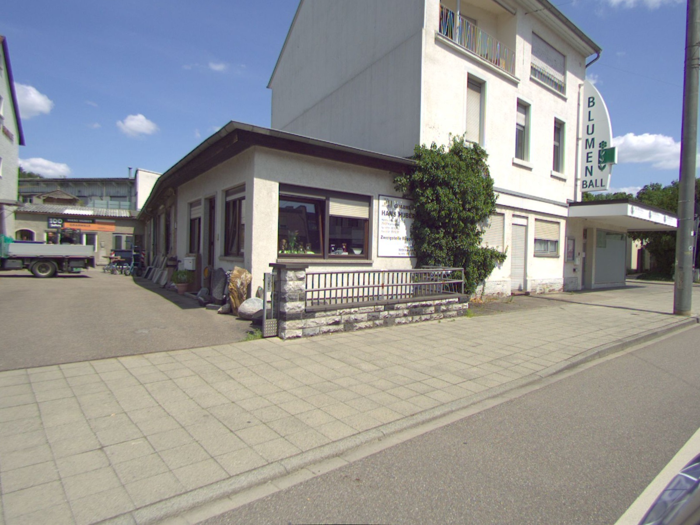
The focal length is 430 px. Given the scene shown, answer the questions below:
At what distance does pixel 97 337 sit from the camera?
6110 mm

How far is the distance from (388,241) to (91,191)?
37.8 metres

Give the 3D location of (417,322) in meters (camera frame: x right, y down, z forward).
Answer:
(1.32, 1.13, 8.60)

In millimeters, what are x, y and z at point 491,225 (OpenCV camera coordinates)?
(4593, -1152, 14188)

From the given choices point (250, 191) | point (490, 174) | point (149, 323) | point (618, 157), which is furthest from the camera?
point (618, 157)

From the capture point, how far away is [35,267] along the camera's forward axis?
16.0 meters

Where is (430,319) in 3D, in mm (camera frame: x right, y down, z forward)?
(1654, 1128, 8999)

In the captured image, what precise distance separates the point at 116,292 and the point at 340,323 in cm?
697

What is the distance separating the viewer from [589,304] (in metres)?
13.3

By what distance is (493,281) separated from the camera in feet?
46.7

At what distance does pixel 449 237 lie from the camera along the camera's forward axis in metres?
11.9

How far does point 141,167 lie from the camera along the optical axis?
35.6 m

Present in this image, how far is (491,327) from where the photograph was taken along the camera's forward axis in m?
8.47

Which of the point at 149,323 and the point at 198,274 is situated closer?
the point at 149,323

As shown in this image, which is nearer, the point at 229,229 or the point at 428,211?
the point at 229,229

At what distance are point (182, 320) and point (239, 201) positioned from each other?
10.1 ft

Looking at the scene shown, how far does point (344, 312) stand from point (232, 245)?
4.06m

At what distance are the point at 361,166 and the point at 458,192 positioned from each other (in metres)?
3.12

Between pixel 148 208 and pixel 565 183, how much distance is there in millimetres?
19928

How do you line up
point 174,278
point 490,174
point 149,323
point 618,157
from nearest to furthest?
point 149,323 < point 174,278 < point 490,174 < point 618,157

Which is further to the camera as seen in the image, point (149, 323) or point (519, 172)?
point (519, 172)

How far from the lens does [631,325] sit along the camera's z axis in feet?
31.6

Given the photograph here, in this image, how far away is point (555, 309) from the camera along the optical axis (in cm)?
1188
